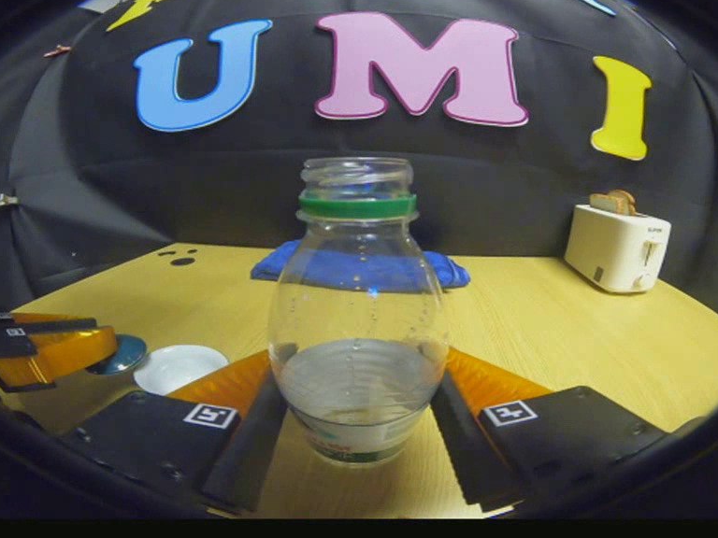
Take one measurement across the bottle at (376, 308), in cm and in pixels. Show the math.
Physical size ≈ 5.7 cm
Edge pixels: (270, 313), (441, 306)
Size in pixels = sqrt((441 - 270)^2 + (313 - 306)^2) = 171 px
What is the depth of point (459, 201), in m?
0.606
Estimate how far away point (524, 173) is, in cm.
54.8
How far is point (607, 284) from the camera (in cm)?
41.7
